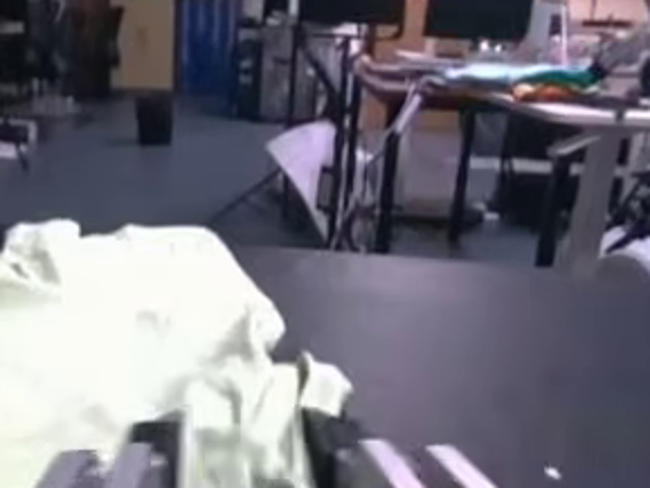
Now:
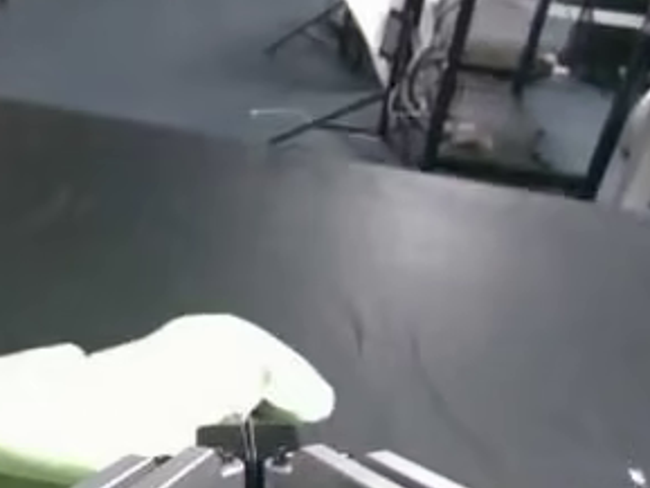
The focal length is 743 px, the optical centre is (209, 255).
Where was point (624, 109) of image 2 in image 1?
[551, 242]
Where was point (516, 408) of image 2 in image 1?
[426, 426]
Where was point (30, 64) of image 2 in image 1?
out of view
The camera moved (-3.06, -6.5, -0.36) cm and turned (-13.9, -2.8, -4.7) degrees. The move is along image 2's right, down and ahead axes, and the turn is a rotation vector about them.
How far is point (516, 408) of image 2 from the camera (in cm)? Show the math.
Match in image 1: (426, 426)
Lens distortion: small
Without the rotation = (426, 426) rotated by (13.9, 2.8, 4.7) degrees = (452, 262)
Shift in y = 262 − 408 = -146 px
Pixels from centre = 262 − 255 = 7 px
Depth = (focal length × move down − pixels from centre × move ahead) ÷ shift = (743 × (-6.5) − 7 × (-0.36)) ÷ (-146) = (-4829.5 − (-2.52)) ÷ (-146) = -4826.98 ÷ (-146) = 33.1 cm
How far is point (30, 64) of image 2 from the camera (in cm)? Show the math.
Match in image 1: out of view, so can't triangulate
Depth by eye ≈ 300.2 cm
